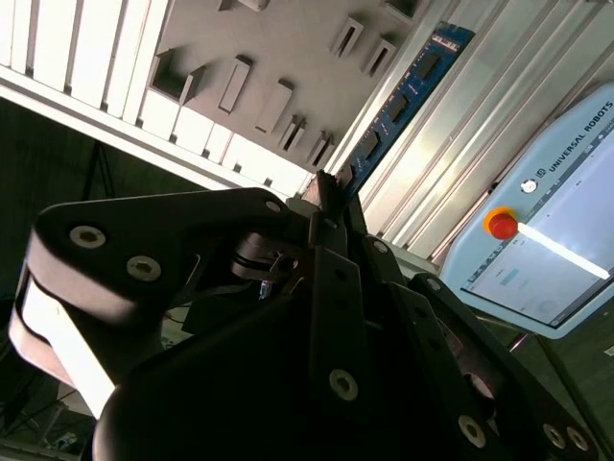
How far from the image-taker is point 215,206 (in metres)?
0.103

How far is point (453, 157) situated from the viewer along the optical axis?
0.430m

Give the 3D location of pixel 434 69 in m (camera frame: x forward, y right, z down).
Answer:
(0.130, 0.044, -0.054)

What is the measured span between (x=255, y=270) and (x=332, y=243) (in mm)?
25

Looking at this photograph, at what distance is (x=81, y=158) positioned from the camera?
1316 millimetres

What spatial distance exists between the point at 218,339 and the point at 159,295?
0.54 inches

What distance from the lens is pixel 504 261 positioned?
0.468 meters

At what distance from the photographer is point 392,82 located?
389mm

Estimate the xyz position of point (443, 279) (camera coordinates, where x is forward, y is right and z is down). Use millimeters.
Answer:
(483, 175, 67)

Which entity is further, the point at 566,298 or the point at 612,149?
the point at 566,298

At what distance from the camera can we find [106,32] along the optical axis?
37.5cm

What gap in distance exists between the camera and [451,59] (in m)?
0.125

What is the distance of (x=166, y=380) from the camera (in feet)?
0.197

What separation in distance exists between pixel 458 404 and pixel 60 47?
473 mm

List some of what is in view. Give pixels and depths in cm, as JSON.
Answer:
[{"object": "teach pendant", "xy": [548, 222], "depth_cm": 43.9}]

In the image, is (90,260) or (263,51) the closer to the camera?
(90,260)

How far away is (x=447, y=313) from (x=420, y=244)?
0.395 m

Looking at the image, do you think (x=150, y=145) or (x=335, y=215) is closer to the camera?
(x=335, y=215)
